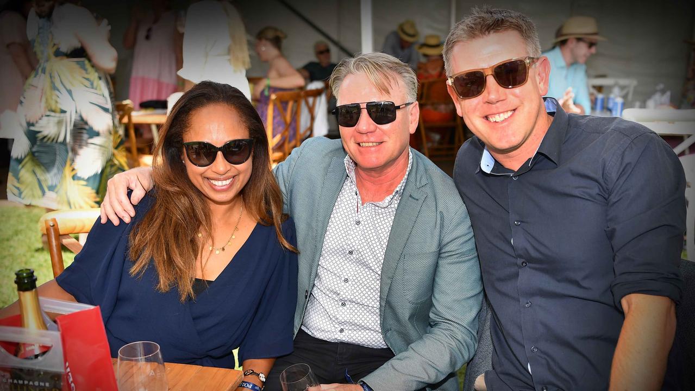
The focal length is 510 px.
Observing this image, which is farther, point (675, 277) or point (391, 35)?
point (391, 35)

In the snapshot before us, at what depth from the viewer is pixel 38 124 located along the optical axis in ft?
17.0

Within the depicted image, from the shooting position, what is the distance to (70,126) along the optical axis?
5.11 meters

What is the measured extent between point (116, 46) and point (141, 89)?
266 cm

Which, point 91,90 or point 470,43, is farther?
point 91,90

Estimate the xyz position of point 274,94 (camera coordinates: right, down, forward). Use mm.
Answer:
(-797, -1096, 5512)

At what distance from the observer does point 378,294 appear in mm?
2154

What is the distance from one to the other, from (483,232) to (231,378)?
1.07 metres

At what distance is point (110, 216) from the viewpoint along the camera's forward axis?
77.0 inches

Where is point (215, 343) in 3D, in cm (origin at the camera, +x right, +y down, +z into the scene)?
(-51, 57, 194)

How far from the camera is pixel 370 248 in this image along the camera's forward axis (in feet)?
7.09

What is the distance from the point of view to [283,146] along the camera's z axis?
20.4 ft

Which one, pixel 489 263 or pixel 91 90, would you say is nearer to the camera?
pixel 489 263

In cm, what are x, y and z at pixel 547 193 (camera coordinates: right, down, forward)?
(71, -1, 181)

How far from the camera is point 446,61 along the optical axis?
2029mm

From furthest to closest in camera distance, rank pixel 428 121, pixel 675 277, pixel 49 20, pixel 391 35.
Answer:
pixel 391 35
pixel 428 121
pixel 49 20
pixel 675 277

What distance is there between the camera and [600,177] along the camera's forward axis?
1694 mm

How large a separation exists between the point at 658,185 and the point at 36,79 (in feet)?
18.0

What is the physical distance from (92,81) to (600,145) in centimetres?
474

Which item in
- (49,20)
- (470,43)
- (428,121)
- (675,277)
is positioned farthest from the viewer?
(428,121)

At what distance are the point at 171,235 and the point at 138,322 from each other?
13.6 inches

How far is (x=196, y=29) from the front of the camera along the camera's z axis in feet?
15.5

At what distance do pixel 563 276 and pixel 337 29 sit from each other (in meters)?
9.88
